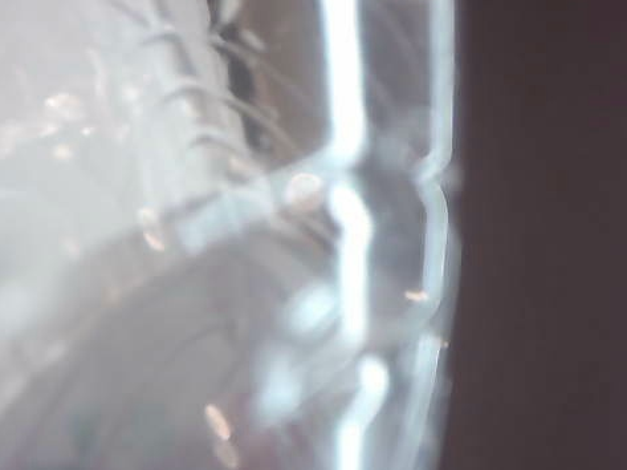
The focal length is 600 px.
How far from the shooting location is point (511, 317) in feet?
1.915

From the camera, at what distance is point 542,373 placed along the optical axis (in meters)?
0.600

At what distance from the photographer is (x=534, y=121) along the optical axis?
51.0 centimetres

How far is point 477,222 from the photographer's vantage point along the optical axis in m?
0.553

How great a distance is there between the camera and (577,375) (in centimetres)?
59.2

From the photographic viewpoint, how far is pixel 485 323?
0.591 m

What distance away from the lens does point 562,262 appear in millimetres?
552

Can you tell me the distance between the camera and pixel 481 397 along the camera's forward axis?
2.051ft

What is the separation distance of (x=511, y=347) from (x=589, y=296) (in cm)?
8.6

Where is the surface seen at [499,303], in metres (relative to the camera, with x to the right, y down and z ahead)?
(0.175, 0.065, 0.580)

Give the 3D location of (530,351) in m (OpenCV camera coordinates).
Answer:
(0.209, 0.112, 0.592)

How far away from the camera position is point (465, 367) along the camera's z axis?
2.017 ft

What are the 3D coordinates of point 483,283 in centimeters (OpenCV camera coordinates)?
(15.9, 4.6, 57.5)

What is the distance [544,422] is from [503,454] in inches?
2.37
